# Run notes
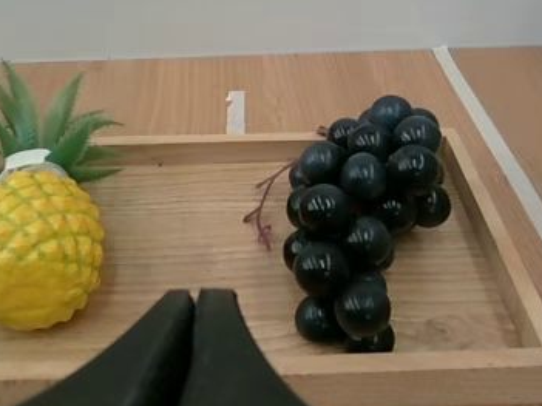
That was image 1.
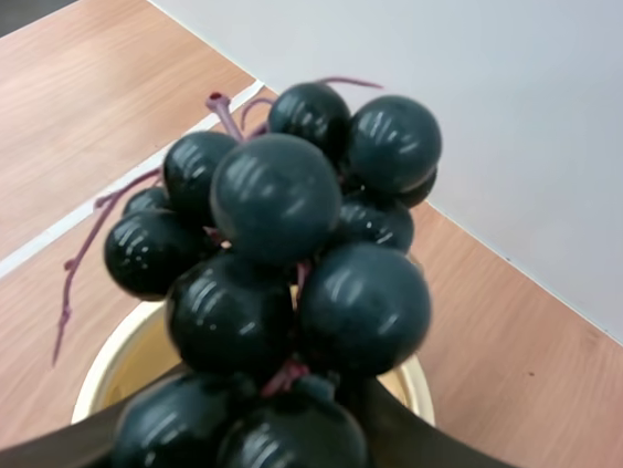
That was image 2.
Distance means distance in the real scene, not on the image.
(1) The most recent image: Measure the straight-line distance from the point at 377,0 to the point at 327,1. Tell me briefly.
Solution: approx 4.2 cm
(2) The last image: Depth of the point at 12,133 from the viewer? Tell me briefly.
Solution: Roughly 36.4 cm.
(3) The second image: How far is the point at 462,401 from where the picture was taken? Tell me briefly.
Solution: That's 26.3 cm.
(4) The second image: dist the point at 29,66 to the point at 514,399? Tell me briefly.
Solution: It comes to 48.7 cm.
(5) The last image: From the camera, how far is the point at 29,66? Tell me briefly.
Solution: 40.4 cm or so.
